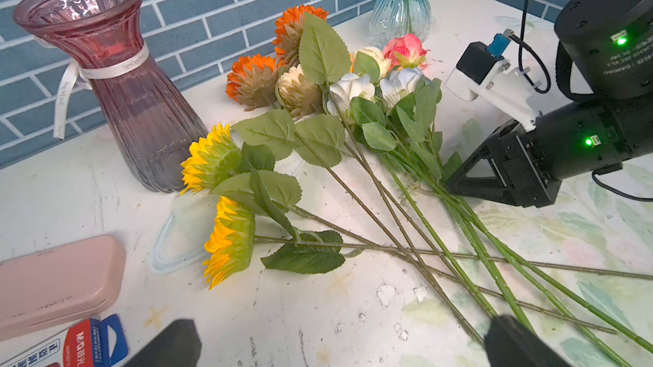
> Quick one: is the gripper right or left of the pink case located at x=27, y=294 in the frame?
Right.
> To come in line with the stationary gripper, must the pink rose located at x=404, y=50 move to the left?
Yep.
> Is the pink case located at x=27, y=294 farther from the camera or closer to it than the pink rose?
Closer.
